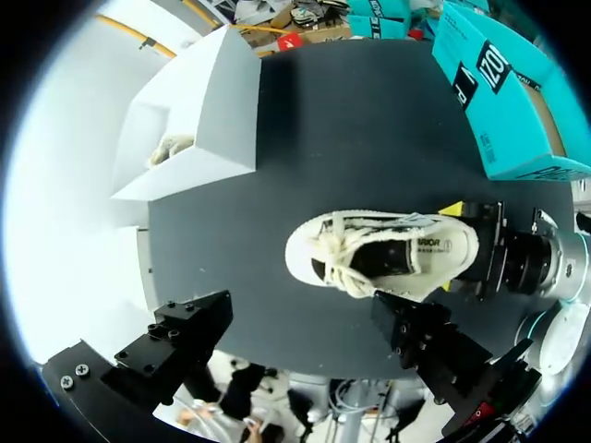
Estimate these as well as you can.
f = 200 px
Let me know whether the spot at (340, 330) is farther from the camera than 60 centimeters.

no

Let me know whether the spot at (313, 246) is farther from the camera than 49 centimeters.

no

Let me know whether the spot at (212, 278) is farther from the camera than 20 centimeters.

yes

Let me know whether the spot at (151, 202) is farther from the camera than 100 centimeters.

no

